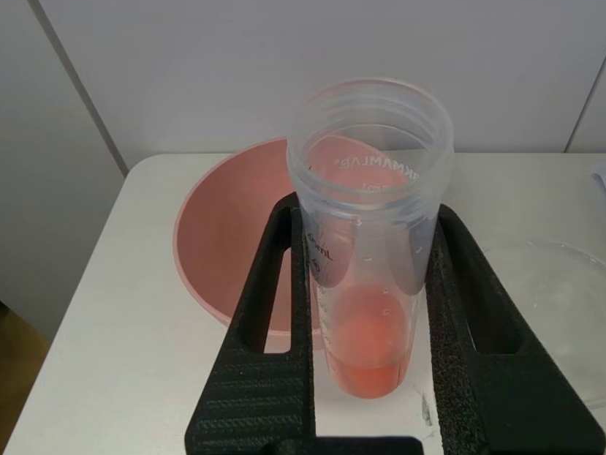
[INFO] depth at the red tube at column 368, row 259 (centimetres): 10.5
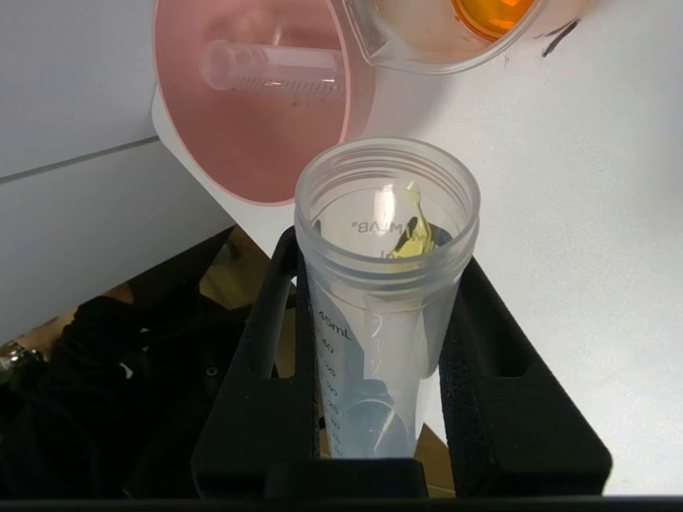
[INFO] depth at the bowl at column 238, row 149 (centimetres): 32.0
